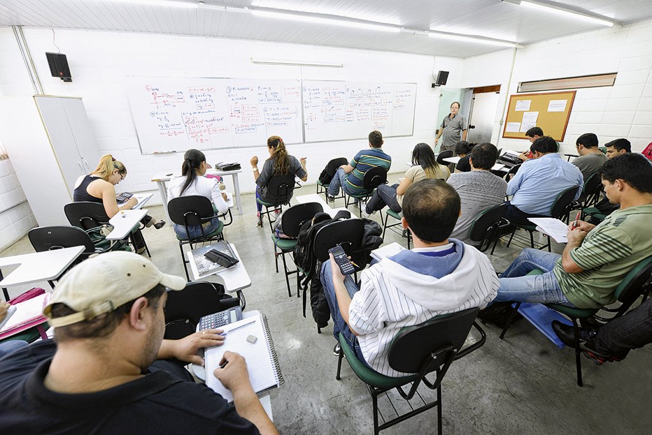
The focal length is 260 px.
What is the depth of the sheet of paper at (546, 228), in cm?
194.1
